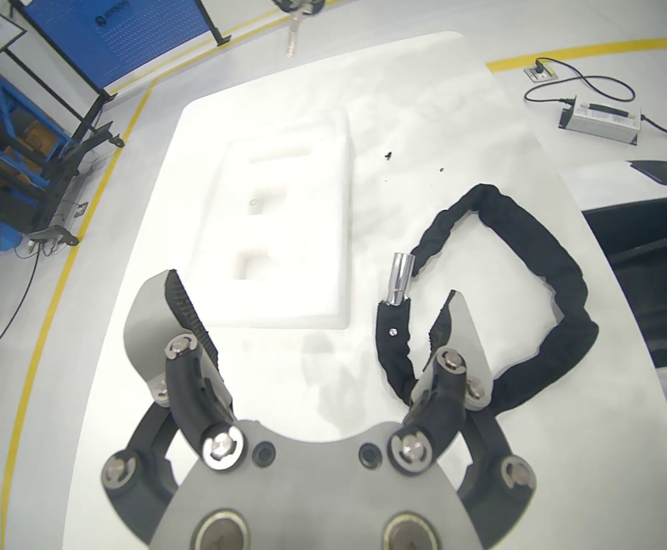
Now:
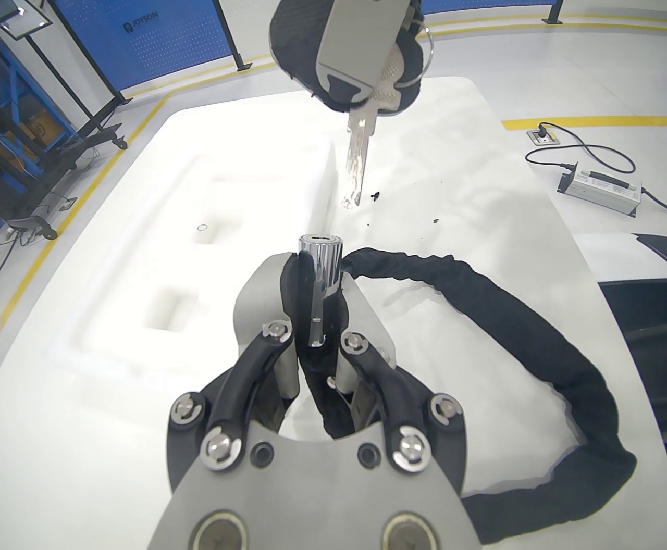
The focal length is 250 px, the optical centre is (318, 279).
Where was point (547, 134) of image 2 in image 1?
[544, 70]
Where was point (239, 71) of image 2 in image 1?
[219, 46]
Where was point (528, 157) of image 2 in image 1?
[527, 96]
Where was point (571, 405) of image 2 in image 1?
[555, 292]
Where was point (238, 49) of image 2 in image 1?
[215, 23]
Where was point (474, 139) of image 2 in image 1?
[469, 92]
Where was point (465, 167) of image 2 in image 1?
[463, 119]
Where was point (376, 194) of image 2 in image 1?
[389, 154]
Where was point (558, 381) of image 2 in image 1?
[548, 274]
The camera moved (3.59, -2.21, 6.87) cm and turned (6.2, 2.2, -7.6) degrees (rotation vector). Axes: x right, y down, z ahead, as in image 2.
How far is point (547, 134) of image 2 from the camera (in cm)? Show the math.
Same point in image 1: (544, 70)
Lens distortion: too large to triangulate
Depth ~ 115.3 cm
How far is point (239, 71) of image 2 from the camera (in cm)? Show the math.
Same point in image 1: (219, 46)
Lens distortion: too large to triangulate
Depth ~ 240.4 cm
